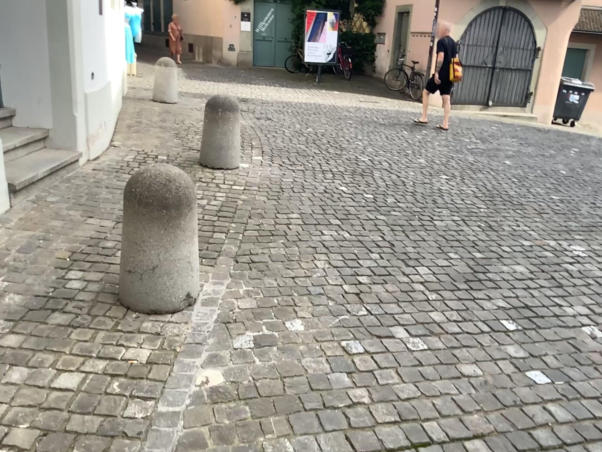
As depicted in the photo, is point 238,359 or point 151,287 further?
point 151,287

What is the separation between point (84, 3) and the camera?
14.8 feet

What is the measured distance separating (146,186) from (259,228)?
149cm

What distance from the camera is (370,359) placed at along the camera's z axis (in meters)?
2.48

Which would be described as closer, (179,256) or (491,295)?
(179,256)

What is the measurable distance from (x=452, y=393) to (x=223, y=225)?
6.96ft

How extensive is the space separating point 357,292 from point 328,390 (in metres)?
0.95

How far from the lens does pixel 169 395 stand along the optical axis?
6.90 ft

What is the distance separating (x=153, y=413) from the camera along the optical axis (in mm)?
1999

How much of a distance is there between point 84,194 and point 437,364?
2937mm

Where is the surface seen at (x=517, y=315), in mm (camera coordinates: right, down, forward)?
(1213, 503, 3072)

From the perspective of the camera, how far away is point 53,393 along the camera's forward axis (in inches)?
80.4

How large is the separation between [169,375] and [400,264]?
1.83 m

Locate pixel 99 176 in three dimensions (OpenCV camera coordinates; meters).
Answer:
(-1.72, -0.42, 4.68)

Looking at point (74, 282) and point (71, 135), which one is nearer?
point (74, 282)

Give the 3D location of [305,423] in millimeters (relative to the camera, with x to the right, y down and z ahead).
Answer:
(18, 727, 2023)

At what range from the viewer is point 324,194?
4.84 m

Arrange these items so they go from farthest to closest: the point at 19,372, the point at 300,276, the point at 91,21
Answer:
the point at 91,21
the point at 300,276
the point at 19,372

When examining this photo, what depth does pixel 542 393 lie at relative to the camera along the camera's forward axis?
239 cm

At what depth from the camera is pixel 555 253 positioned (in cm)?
413

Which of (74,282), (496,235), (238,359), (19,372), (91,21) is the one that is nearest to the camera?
(19,372)

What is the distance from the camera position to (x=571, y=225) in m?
4.89

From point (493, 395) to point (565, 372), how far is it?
1.61 ft
